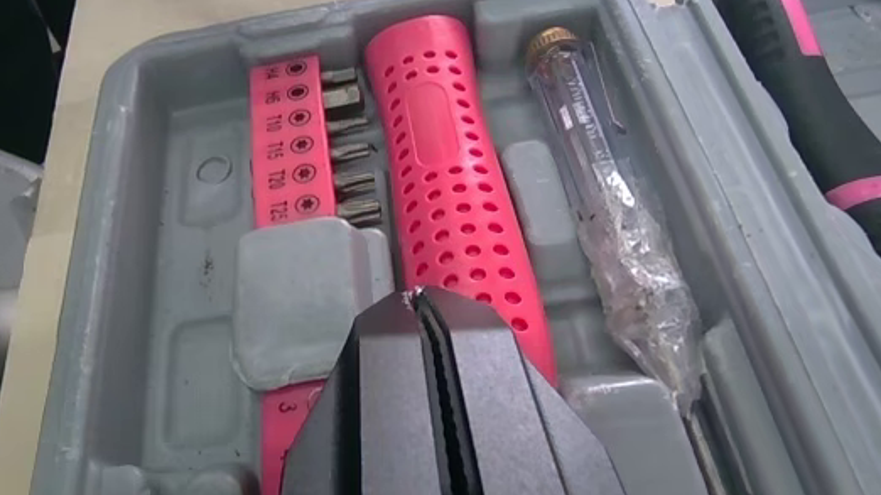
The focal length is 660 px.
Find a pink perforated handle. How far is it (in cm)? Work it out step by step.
Location: (458, 230)
Endpoints: (396, 225), (509, 194)
Size in the image = √((509 − 396)² + (225 − 194)²) = 117 px
Physical size ≈ 2.2 cm
Depth = focal length × physical size / size in the image = 660 × 2.2 / 117 = 12.4 cm
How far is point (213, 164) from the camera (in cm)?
15.2
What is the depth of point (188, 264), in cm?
14.0
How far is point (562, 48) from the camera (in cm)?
14.5
